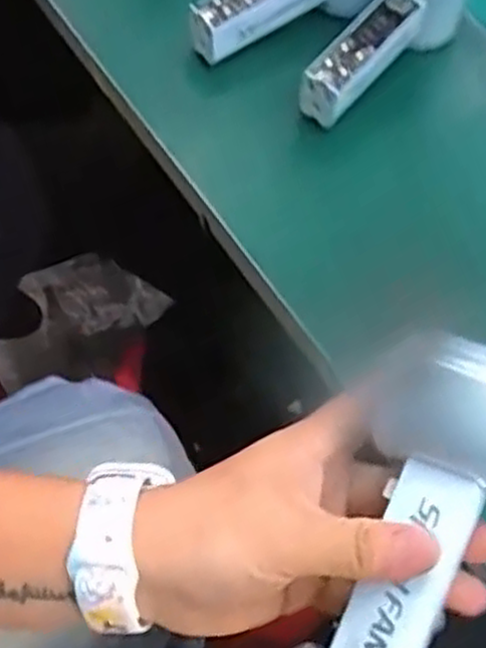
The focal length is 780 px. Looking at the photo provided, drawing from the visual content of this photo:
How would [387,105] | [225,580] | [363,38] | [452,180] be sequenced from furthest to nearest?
[452,180]
[387,105]
[363,38]
[225,580]

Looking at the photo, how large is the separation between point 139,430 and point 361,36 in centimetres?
28.6

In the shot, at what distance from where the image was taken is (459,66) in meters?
0.597

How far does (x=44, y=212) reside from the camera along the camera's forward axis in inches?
27.06

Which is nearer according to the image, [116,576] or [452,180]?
[116,576]

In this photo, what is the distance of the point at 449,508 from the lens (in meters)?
0.301

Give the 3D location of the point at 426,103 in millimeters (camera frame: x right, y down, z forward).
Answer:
(138, -165, 613)

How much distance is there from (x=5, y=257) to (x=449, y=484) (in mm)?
499

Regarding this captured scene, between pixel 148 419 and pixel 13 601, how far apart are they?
0.519 feet

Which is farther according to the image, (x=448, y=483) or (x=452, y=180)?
(x=452, y=180)

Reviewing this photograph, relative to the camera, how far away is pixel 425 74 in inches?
23.31

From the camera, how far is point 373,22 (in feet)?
1.693

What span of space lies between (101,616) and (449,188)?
49.4cm

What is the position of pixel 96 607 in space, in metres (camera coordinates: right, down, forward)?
(-0.057, 0.111, 0.295)

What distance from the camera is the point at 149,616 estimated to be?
1.028 feet

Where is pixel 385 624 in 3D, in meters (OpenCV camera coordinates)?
(0.055, 0.117, 0.299)

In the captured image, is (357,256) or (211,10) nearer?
(211,10)

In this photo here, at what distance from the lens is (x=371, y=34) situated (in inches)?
20.27

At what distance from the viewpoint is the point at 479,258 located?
717mm

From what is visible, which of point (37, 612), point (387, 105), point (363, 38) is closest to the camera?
point (37, 612)

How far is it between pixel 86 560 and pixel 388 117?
17.33 inches

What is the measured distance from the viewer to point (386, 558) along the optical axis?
289mm

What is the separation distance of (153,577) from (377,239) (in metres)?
0.471
